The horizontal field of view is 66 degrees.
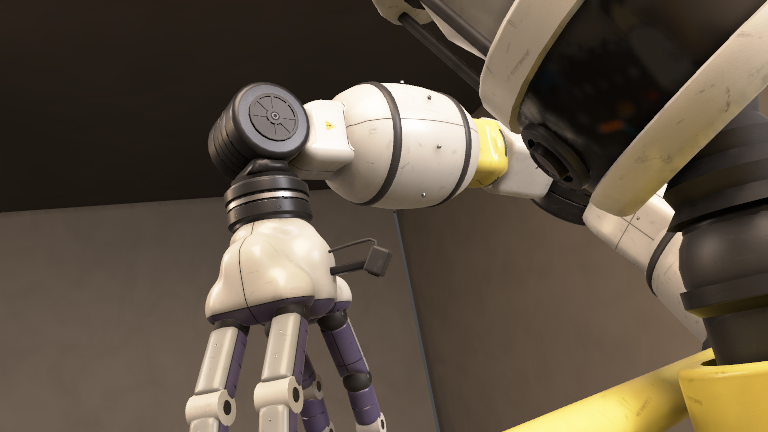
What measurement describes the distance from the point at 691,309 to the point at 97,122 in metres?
4.12

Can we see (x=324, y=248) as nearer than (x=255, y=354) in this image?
Yes

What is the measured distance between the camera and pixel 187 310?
529.8cm

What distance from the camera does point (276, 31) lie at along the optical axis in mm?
3213

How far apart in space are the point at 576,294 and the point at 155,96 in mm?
2980

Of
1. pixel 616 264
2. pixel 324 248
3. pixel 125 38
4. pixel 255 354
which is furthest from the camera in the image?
pixel 255 354

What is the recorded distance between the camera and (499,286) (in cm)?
472.1

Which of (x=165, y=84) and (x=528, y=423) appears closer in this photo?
(x=528, y=423)

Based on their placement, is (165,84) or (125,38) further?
(165,84)

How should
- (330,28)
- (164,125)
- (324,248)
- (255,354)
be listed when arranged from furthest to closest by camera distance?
(255,354)
(164,125)
(330,28)
(324,248)

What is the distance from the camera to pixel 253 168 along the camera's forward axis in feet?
1.83

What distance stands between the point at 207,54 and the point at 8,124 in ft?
4.64

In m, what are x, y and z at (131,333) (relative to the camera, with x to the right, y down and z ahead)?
(-2.191, 1.020, 5.087)

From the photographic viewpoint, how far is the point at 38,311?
489.7 cm

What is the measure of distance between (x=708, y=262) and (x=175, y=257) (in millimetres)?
5532

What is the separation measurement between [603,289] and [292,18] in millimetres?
2441

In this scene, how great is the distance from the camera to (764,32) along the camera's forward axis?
0.23 m

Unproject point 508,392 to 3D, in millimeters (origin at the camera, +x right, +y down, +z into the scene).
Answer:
(1005, 1425, 4731)

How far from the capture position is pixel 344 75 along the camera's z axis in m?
3.83

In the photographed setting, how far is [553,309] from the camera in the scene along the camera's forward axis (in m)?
4.11

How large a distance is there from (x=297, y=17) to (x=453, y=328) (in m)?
3.38

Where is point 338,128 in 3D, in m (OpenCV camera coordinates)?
(-0.048, -0.092, 0.618)

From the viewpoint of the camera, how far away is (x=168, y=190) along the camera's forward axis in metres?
5.27
